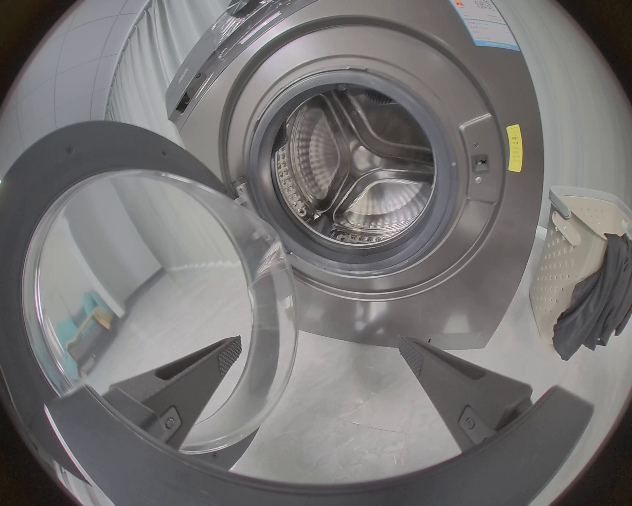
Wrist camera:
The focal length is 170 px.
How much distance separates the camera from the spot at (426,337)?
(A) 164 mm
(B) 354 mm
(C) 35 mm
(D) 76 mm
B
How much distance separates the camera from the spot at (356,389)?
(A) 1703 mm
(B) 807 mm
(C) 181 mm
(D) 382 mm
D
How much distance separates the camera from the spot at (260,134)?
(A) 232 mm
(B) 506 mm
A
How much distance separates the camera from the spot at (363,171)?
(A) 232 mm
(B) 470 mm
B
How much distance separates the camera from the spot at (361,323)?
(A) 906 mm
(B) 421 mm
B
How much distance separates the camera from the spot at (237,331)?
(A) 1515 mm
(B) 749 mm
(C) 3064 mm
B
